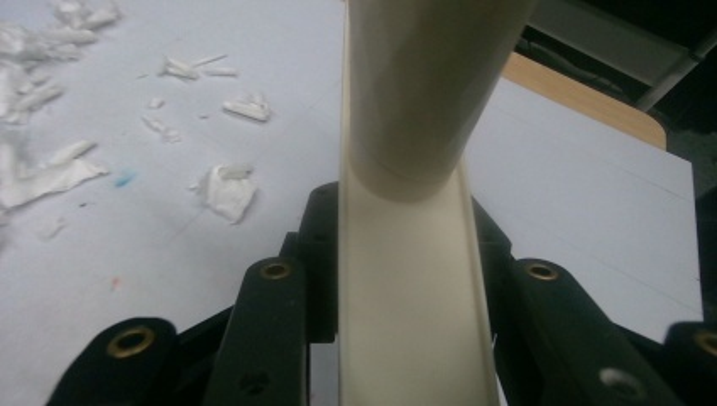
Q1. What's the z-distance of the brush at (415,254) from the camera? Report lengths in m.
A1. 0.079 m, roughly.

Q2. What's the distance to point (579,222) from the camera position? Report lengths in m.
A2. The camera is 0.249 m from point (579,222).

Q3. How far away from the viewer does point (601,166) sit? Report lengths in m.
A3. Estimated at 0.289 m.

